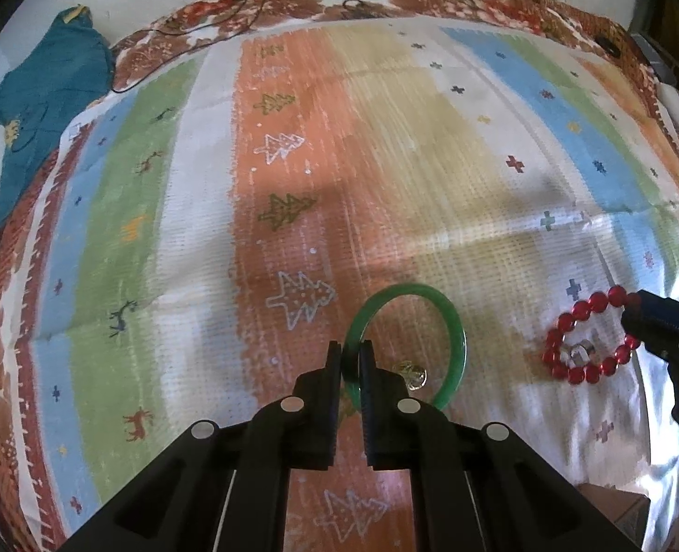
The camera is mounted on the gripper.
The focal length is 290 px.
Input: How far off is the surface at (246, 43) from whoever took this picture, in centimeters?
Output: 31.2
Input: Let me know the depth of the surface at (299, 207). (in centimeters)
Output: 19.8
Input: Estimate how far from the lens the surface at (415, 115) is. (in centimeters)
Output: 22.6
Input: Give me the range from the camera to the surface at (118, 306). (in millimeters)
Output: 177
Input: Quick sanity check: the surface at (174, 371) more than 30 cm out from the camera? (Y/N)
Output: N
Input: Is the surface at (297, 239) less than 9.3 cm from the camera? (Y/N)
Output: N
